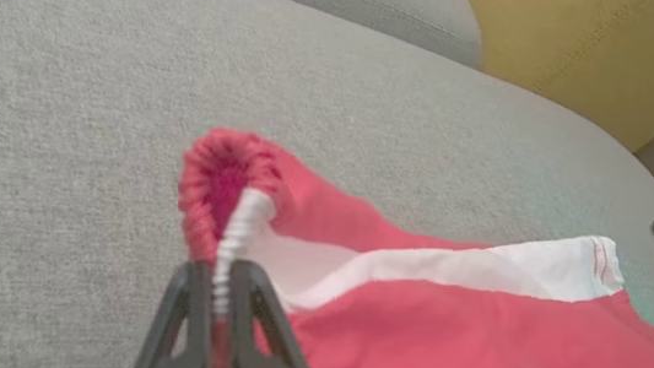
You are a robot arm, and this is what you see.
lens-to-point at column 90, row 26 distance: 254 millimeters
point-to-point distance the point at column 582, row 179–the point at column 336, row 279: 416 millimeters
nearer item, the point at column 582, row 179 vs the point at column 336, row 279: the point at column 336, row 279
distance from the point at column 90, row 26 to the point at column 61, row 6: 15 millimeters
distance the point at column 102, row 6 to the point at column 574, row 92: 721 millimeters
depth of the point at column 430, row 364: 166 millimeters
the point at column 574, row 92 depth: 856 millimeters
depth to the point at column 102, row 6: 271 millimeters
